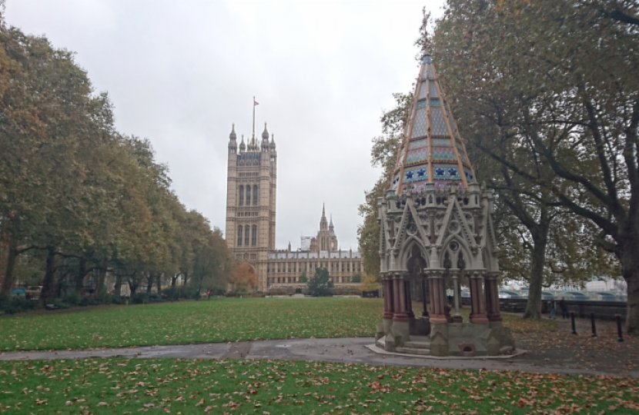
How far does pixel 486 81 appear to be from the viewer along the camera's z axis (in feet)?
56.7

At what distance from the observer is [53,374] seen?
31.5 ft

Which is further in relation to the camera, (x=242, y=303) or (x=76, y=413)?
(x=242, y=303)

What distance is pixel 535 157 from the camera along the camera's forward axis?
20531mm

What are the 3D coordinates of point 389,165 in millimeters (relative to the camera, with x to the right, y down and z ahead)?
(5538, -3335, 35312)

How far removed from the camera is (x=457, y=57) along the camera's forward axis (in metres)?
18.2

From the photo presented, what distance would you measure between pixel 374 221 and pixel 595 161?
73.2 ft

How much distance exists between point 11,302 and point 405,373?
30580 millimetres

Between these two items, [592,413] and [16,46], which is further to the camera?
[16,46]

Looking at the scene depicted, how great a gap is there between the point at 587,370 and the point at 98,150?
3292 centimetres

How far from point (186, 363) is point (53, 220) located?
2163 cm

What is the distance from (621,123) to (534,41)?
4.75 m

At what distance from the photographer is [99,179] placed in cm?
3195

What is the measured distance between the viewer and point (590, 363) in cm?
1148

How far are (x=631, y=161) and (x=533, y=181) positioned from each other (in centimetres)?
383

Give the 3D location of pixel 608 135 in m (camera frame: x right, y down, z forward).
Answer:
(11.85, -2.95, 18.22)

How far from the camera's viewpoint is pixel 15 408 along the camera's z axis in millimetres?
7125

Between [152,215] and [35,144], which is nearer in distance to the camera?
[35,144]

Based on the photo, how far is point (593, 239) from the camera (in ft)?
93.7

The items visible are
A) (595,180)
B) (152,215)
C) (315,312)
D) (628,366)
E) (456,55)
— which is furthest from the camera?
(152,215)

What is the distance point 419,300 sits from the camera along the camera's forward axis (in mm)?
49250

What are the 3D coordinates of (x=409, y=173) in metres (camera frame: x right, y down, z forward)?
(2.91, -1.11, 14.43)

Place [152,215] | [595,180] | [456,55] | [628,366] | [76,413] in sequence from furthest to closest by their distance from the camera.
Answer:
[152,215], [595,180], [456,55], [628,366], [76,413]
